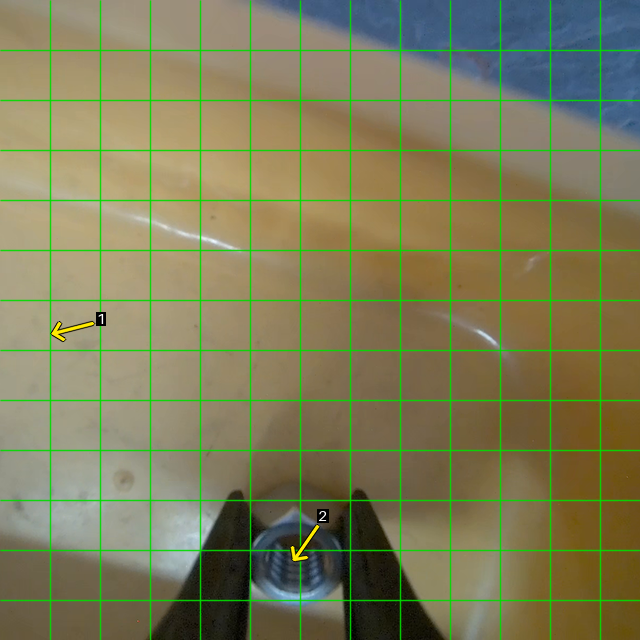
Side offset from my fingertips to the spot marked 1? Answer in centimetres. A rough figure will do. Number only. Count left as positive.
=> +6
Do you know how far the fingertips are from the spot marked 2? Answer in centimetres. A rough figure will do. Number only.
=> 1
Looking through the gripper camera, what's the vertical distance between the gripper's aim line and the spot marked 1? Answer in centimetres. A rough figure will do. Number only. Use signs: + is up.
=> +4
